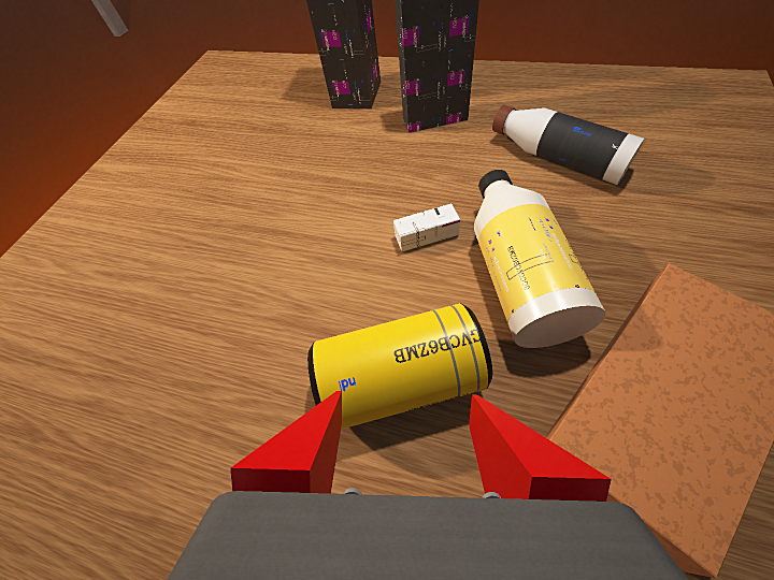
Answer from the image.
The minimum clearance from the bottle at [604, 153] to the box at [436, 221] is 123 mm.
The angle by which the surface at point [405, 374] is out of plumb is 57 degrees.
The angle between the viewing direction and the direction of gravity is 33 degrees.
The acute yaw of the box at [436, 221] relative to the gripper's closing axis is 18 degrees.
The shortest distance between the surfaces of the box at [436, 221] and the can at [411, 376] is 95 mm.
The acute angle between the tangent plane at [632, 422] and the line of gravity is 90 degrees.
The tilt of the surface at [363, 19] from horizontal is 89 degrees.
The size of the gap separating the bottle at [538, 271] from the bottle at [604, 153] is 73 mm.
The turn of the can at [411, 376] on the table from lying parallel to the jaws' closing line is 15 degrees.
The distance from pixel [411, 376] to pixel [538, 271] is 121 mm.
